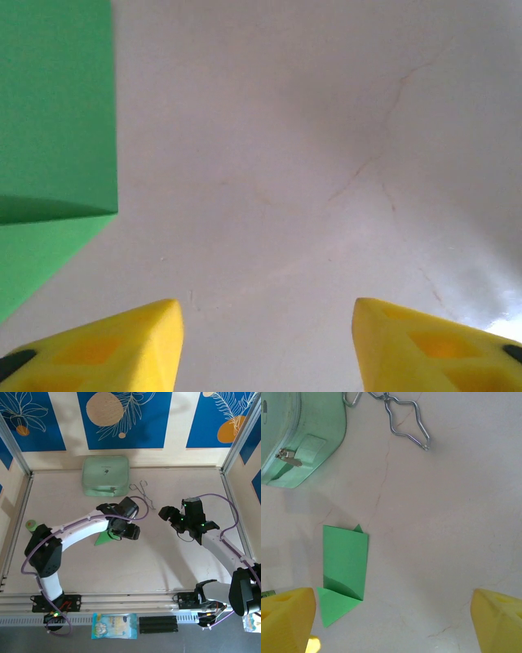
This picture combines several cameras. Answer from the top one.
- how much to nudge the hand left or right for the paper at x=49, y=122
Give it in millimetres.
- left by 104 mm
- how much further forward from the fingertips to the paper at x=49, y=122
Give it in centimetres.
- 8.3 cm
